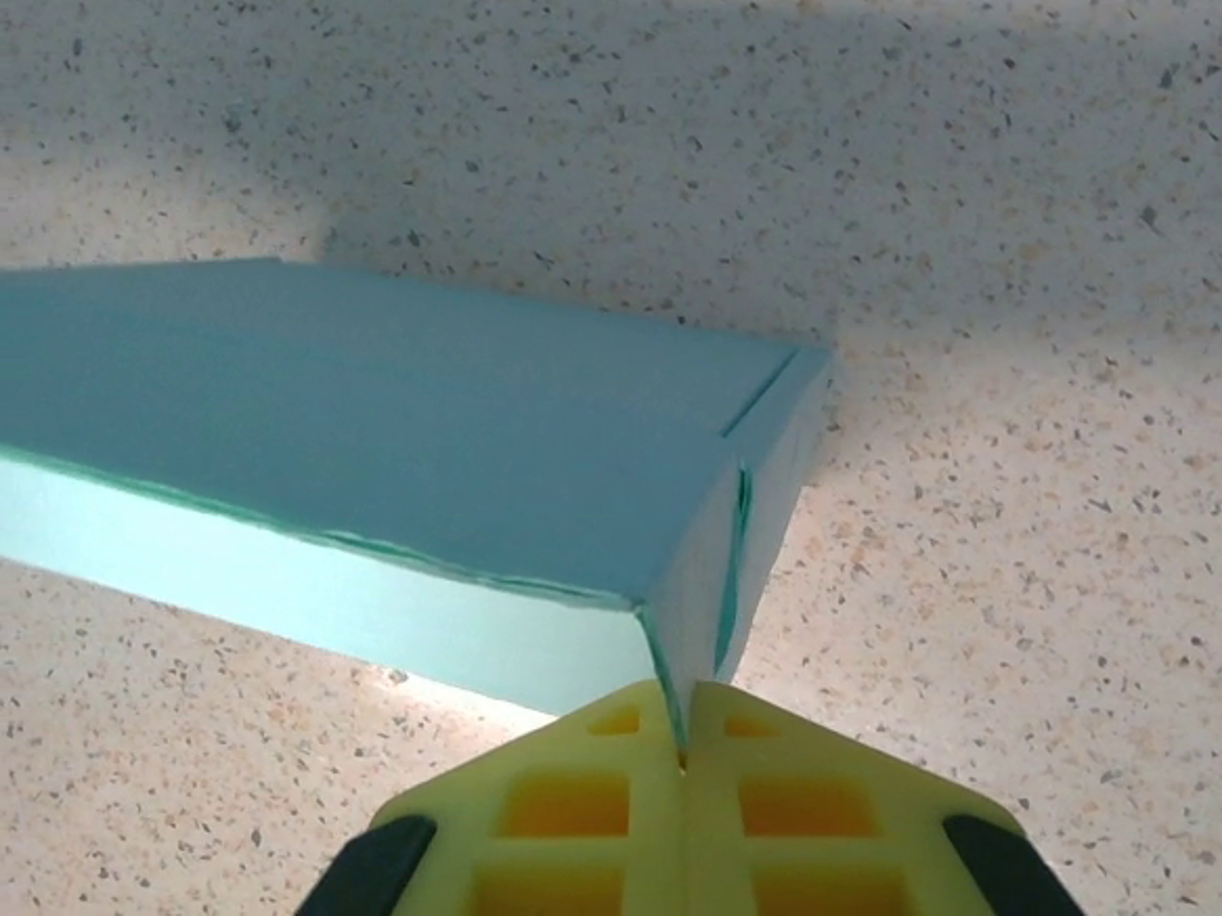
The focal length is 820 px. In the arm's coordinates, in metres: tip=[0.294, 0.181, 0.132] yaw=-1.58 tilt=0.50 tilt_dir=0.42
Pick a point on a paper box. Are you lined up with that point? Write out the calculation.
Paper box: at (510, 497)
Where the gripper would land: (789, 552)
Error right in the image ≈ -0.018 m
Error up in the image ≈ 0.027 m
Image right, in the arm's axes = (cos(yaw), sin(yaw)) = (cos(-1.58), sin(-1.58)) = (-0.009, -1.000)
Image up, in the arm's axes = (-sin(yaw), cos(yaw)) = (1.000, -0.009)
Move = error right × image right + error up × image up = -0.018 × (-0.009, -1.000) + 0.027 × (1.000, -0.009) = (0.027, 0.018) m
Target = tip + move = (0.294, 0.181) + (0.027, 0.018) = (0.321, 0.199) m
Length of the move = √(0.027² + 0.018²) = 0.032 m
Lined up (within 0.02 m)? 0.032 ≥ 0.02, so no
